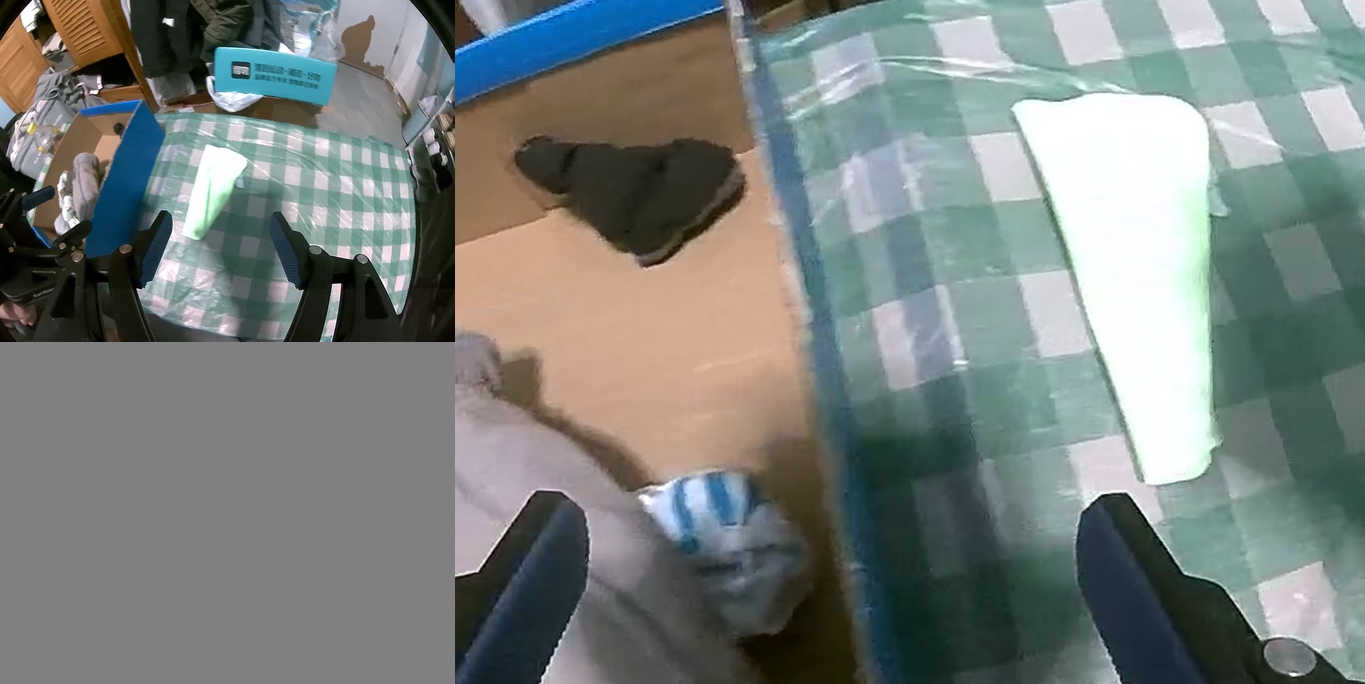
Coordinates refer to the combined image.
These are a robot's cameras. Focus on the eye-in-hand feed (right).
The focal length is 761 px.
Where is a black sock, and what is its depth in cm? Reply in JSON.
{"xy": [636, 187], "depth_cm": 29.8}
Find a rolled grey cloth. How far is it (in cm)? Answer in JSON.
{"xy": [643, 610], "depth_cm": 18.8}
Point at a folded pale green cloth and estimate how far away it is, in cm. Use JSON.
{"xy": [1137, 279], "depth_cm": 27.5}
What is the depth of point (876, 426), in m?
0.271
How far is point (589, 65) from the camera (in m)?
0.271
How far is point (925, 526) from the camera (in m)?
0.251
